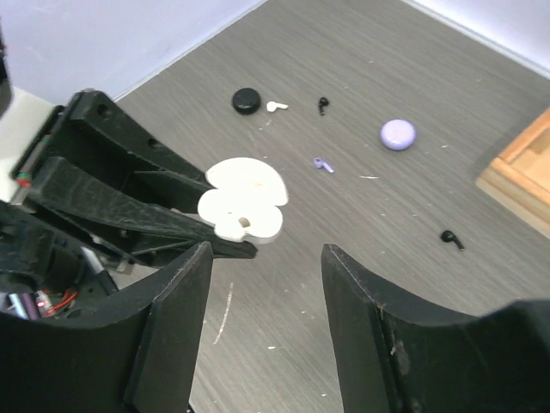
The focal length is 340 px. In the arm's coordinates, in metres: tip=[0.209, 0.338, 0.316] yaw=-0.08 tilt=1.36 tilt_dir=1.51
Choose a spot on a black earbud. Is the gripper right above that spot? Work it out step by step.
Black earbud: pixel (448, 236)
Going straight down, the gripper lands at: (297, 337)
Offset right in the image: about 0.200 m
Offset up in the image: about 0.117 m
Image right, in the arm's axes = (cos(yaw), sin(yaw)) = (cos(-0.08), sin(-0.08)) = (0.997, -0.080)
Image up, in the arm's axes = (-sin(yaw), cos(yaw)) = (0.080, 0.997)
Move = offset right * image right + offset up * image up = 0.200 * (0.997, -0.080) + 0.117 * (0.080, 0.997) = (0.209, 0.101) m
Target = tip + move = (0.209, 0.338) + (0.209, 0.101) = (0.418, 0.439) m
Length of the move = sqrt(0.209^2 + 0.101^2) = 0.232 m
Lined up (within 0.02 m)? 0.232 >= 0.02, so no
